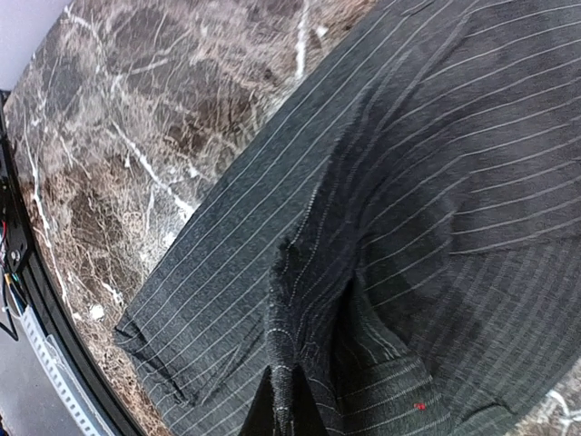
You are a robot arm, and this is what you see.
In the comparison between the shirt @ (427, 209) and pixel (213, 241), the closer to the camera is the shirt @ (427, 209).
The range offset of pixel (164, 311) beyond pixel (546, 173) is 7.7 centimetres.
The real-world distance between the shirt @ (427, 209) and pixel (213, 241) is approximately 13.9 centimetres.
The depth of pixel (206, 198) is 21.2 centimetres.
The distance from the camera to pixel (142, 27) is 24.2 centimetres.
Depth-wise, pixel (98, 83) exceeds pixel (498, 229) by 10.2 centimetres.
